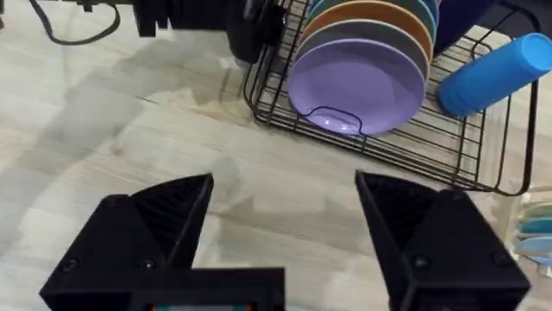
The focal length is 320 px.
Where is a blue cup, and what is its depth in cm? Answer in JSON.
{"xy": [495, 73], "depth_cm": 42.1}
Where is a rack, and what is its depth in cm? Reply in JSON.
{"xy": [405, 148], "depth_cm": 50.9}
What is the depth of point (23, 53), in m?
0.449
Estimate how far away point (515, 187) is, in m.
0.519
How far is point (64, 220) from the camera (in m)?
0.410
